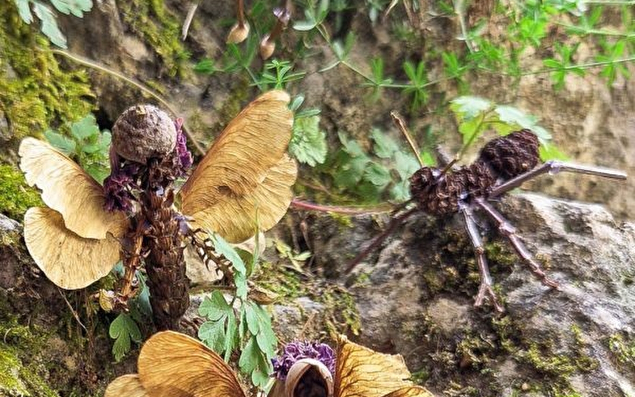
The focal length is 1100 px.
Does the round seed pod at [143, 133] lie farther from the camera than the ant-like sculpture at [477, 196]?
no
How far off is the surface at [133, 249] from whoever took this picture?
10.0 inches
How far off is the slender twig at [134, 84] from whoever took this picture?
12.6 inches
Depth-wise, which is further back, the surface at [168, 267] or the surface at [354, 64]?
the surface at [354, 64]
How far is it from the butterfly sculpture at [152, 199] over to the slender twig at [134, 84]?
3.0 inches
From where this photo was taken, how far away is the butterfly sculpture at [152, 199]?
9.9 inches
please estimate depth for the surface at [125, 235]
10.0 inches
